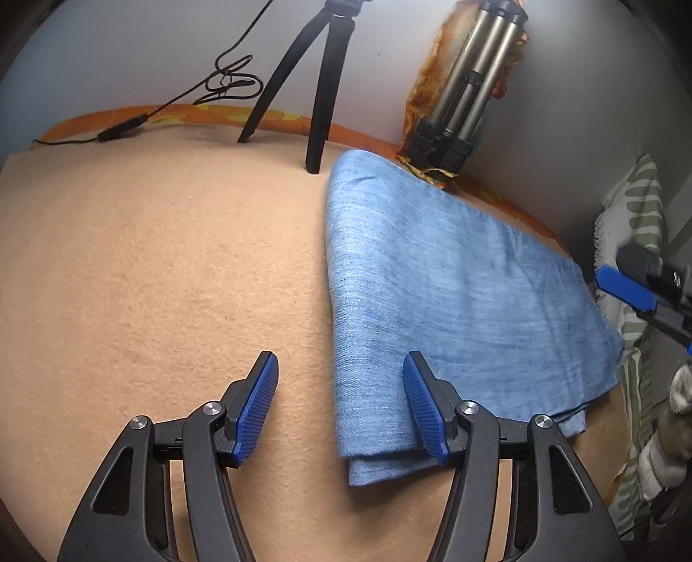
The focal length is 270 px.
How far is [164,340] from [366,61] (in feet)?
1.30

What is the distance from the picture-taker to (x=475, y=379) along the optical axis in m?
0.15

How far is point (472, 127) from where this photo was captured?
26.6 cm

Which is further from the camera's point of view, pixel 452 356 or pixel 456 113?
pixel 456 113

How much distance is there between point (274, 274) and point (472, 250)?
0.18m

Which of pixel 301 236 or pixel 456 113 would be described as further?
pixel 456 113

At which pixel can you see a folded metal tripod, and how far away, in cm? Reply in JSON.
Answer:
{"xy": [463, 95], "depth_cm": 24.6}

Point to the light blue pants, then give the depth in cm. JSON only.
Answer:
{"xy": [454, 294], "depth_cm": 18.8}

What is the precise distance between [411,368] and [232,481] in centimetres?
9.5

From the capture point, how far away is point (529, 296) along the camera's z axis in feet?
0.76

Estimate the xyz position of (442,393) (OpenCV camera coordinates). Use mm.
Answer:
(36, 38, 85)

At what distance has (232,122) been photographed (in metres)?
0.26

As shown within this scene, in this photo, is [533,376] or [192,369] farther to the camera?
[533,376]

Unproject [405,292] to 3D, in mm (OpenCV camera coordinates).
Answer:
(38, 3, 157)

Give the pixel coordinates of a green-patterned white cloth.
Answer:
[636,224]

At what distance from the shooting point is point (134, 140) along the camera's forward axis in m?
0.19

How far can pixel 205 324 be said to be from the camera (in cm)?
12.5

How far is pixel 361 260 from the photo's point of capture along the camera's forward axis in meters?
0.14

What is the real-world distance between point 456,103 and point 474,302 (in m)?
0.26

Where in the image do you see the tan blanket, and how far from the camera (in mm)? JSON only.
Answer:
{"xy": [151, 268], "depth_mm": 132}

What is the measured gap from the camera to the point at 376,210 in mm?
178
